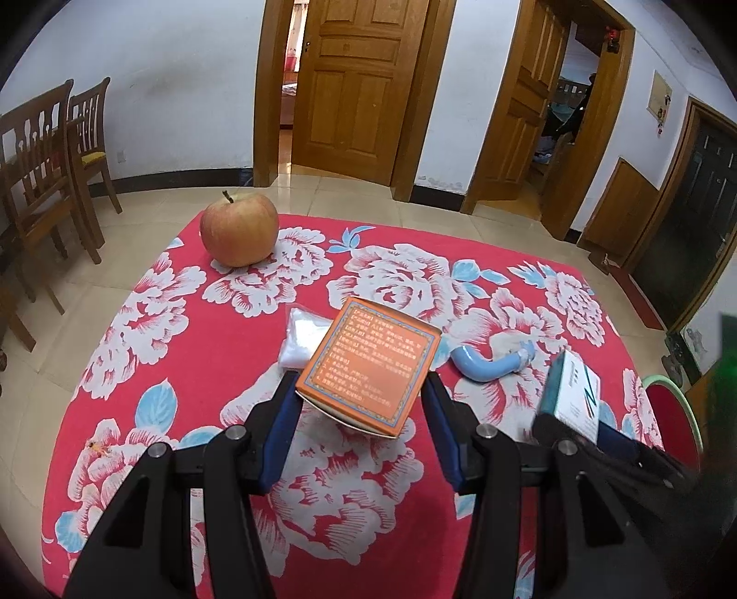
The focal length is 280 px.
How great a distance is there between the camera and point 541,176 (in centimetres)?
269.0

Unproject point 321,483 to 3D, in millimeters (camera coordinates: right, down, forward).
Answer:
(-23, 95, 128)

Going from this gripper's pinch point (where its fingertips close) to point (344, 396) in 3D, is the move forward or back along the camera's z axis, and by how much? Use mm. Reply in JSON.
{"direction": "back", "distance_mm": 30}

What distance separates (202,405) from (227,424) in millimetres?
21

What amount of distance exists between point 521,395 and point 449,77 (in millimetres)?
1618

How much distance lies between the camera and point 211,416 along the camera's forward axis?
14.1 cm

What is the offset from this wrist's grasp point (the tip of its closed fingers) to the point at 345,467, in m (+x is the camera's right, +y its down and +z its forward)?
(-0.011, 0.054, 0.006)

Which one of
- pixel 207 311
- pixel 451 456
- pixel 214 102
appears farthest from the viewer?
pixel 214 102

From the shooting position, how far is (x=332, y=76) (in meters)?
1.385

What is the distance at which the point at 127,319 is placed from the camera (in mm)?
173

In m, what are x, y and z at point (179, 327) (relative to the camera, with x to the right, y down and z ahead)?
(-0.140, 0.017, 0.181)

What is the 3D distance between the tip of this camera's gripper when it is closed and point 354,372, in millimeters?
26

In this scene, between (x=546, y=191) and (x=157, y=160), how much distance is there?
3328 mm

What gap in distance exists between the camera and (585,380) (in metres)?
0.170

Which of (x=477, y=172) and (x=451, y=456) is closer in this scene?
(x=451, y=456)

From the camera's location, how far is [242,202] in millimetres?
205

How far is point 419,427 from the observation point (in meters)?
0.160

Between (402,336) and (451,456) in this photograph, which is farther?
(402,336)

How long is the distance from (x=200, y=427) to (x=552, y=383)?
24.6cm

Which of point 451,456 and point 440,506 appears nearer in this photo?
point 451,456

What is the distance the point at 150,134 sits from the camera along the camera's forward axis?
1.179 meters

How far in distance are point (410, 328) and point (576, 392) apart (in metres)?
0.155

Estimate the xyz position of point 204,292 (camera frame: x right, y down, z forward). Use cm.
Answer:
(-13.4, -1.0, 21.0)

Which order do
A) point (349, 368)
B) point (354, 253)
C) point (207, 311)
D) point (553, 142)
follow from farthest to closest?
1. point (553, 142)
2. point (354, 253)
3. point (207, 311)
4. point (349, 368)

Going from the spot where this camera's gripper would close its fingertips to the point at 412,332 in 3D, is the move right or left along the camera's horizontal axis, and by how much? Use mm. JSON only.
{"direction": "right", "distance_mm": 20}

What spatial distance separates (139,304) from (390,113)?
1776 millimetres

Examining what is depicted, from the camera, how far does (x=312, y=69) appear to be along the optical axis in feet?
4.493
